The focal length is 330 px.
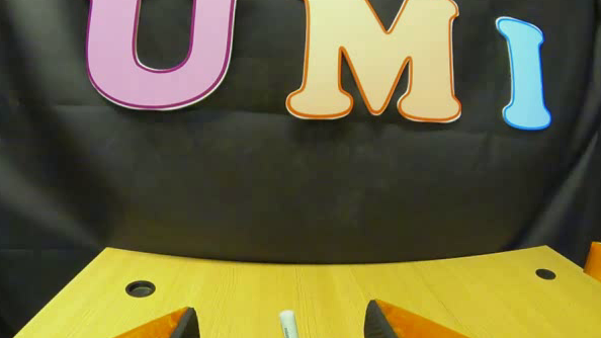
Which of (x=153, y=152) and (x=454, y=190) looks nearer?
(x=153, y=152)

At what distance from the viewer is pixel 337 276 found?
578mm

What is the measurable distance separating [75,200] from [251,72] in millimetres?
428

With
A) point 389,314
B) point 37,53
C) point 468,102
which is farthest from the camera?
point 468,102

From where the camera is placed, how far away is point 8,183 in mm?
439

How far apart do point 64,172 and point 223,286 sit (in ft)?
1.247

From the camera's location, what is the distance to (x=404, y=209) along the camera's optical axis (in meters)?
0.618

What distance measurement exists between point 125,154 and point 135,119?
0.233 feet

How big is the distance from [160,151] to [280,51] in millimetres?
277

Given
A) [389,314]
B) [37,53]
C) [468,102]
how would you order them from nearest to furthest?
[389,314] < [37,53] < [468,102]

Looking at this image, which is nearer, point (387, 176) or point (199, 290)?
point (199, 290)

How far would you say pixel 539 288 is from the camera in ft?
1.673

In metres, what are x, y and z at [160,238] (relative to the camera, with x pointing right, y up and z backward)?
(-0.266, -0.151, -0.564)

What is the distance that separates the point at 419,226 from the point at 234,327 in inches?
16.84

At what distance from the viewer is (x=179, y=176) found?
531 mm

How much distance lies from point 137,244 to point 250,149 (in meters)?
0.312

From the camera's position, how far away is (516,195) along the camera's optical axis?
65.7cm

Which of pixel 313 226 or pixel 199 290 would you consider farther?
pixel 313 226

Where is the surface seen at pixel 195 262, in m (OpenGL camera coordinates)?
(-0.202, -0.208, -0.585)

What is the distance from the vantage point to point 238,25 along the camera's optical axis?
472 mm

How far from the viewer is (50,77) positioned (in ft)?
1.404

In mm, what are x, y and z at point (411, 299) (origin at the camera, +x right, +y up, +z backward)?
(197, -258, -504)

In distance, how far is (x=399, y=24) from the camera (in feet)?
1.683
